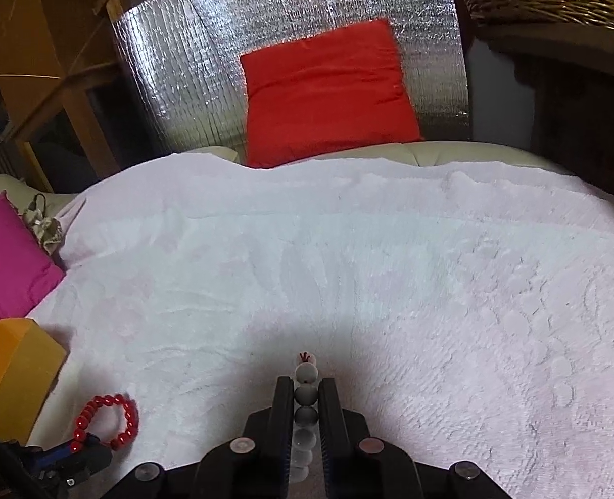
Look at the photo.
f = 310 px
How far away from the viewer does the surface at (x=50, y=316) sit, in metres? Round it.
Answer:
0.36 metres.
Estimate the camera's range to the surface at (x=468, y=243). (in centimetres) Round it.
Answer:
26 centimetres.
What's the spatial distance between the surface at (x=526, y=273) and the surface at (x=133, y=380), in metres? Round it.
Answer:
0.35 metres.
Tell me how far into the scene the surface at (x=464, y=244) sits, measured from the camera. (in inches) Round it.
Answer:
10 inches.
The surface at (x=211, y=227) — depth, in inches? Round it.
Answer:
16 inches.
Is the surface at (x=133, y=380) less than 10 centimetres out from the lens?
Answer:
No.
